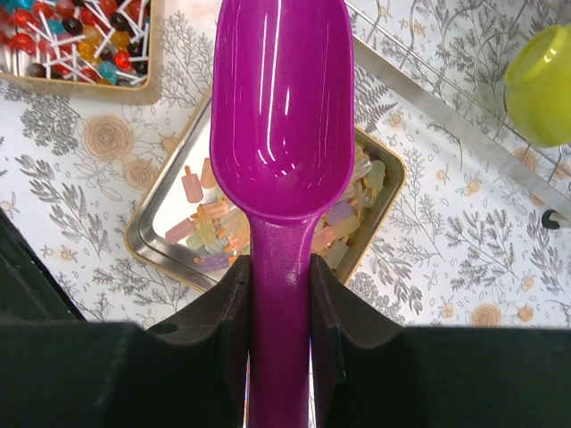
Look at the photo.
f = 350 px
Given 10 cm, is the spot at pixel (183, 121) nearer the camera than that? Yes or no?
No.
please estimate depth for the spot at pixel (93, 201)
31.1 cm.
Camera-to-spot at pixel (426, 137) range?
36.7 cm.
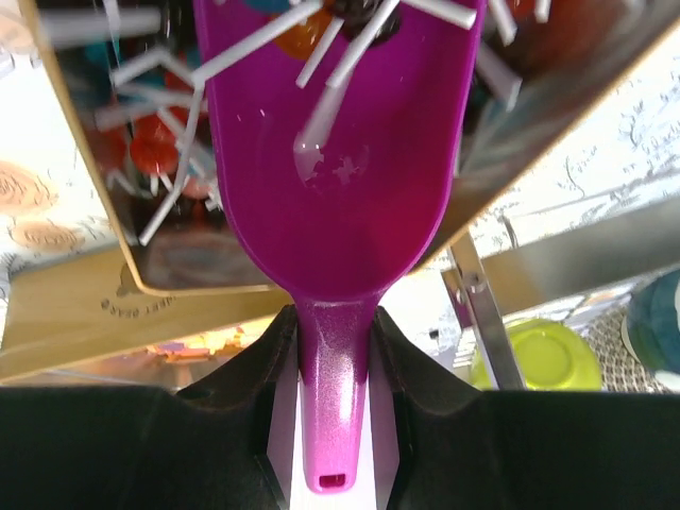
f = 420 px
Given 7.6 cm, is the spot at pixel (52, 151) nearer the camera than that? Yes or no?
No.
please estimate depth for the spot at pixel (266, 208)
11.0 cm.
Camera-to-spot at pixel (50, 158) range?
15.2 cm.
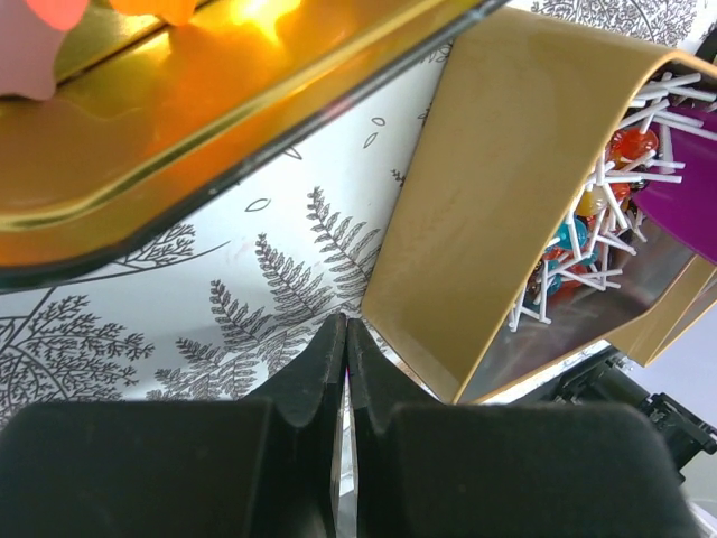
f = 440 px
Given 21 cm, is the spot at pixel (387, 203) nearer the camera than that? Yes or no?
Yes.
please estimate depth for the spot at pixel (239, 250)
11.8 cm.
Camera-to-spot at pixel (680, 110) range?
16.9 cm.
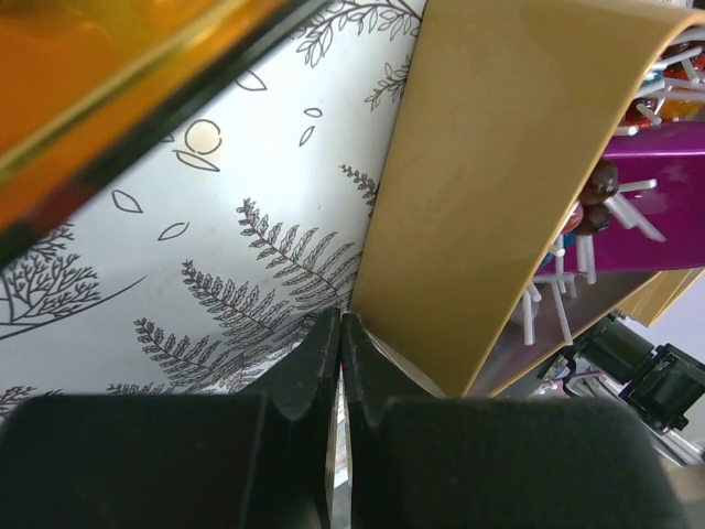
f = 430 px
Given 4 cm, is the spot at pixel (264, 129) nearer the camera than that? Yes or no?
No.
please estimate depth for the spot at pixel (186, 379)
12.3 cm.
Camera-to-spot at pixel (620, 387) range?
51.4 cm.
